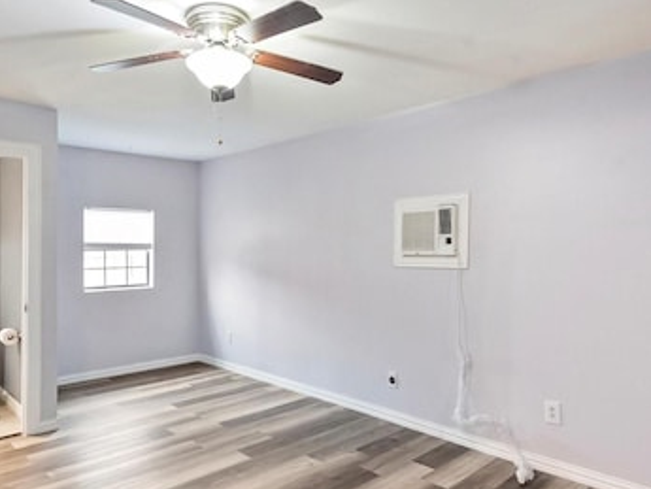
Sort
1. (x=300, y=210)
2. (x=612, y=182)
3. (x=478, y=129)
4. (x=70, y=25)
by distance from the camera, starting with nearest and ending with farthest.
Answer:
1. (x=70, y=25)
2. (x=612, y=182)
3. (x=478, y=129)
4. (x=300, y=210)

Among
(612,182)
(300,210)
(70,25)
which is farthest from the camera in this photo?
(300,210)

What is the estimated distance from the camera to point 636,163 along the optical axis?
107 inches

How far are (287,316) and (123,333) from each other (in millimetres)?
1826

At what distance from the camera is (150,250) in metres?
5.49

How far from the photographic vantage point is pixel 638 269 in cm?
270

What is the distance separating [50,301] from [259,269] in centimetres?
200

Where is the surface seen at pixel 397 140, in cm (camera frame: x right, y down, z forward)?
(54, -79, 387)

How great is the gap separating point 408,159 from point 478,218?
0.73 meters

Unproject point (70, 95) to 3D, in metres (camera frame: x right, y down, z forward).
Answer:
(-1.68, -0.98, 3.29)

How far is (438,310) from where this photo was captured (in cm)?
359

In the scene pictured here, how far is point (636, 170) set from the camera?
272cm

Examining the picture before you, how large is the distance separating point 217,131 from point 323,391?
2.45 metres

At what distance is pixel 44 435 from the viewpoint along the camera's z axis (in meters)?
3.53

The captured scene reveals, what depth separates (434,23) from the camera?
2.30 metres

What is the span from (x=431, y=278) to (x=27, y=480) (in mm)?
2815

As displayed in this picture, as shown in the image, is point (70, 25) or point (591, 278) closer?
point (70, 25)

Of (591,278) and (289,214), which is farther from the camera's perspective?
(289,214)

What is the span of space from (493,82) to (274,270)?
2648 mm

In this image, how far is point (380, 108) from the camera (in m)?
3.73

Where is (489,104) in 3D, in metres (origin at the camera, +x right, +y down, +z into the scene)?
(1.07, -0.91, 3.33)

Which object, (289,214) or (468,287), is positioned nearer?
(468,287)

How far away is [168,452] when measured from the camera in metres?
3.24
